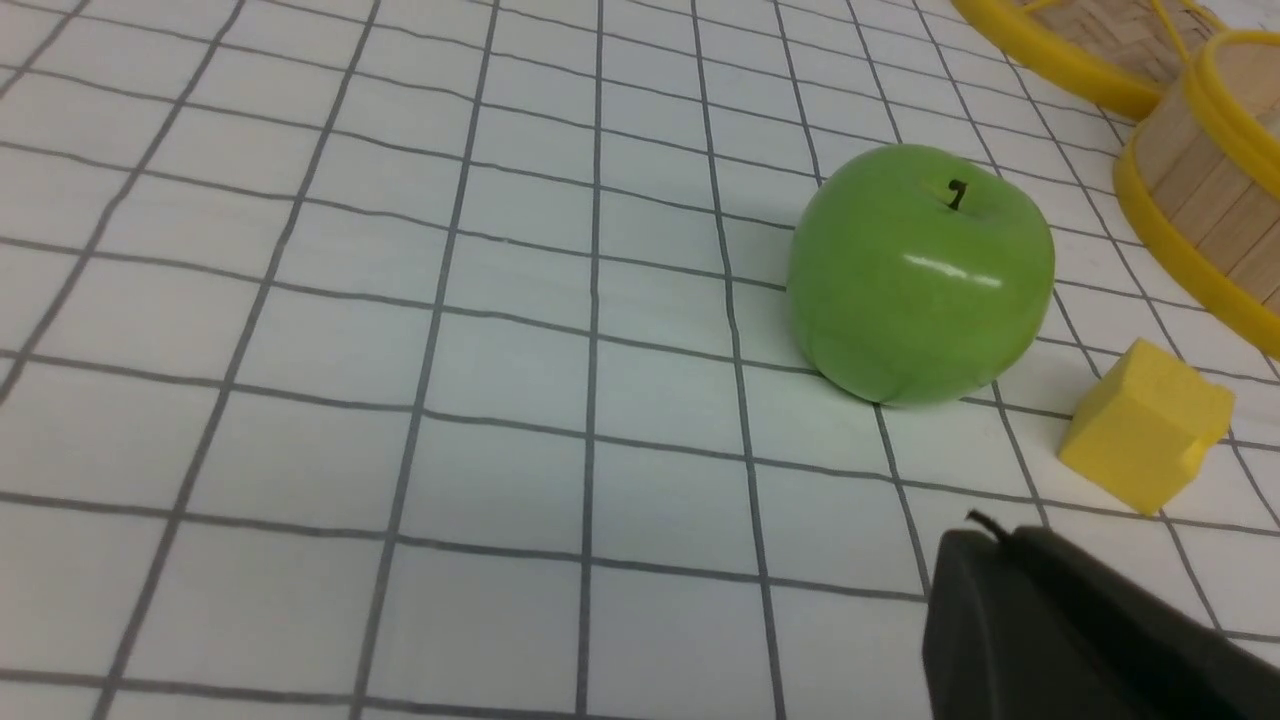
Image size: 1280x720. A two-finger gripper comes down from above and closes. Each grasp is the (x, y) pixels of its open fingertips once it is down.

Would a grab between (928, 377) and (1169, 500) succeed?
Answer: No

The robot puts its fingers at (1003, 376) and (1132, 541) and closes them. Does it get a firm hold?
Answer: No

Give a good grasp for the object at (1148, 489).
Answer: [[1048, 393], [1208, 490]]

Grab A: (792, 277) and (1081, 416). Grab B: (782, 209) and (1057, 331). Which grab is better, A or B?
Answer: B

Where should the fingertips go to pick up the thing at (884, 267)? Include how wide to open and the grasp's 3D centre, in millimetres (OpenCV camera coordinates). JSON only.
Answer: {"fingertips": [[787, 203], [1054, 355]], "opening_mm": 90, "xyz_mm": [81, -28, 271]}

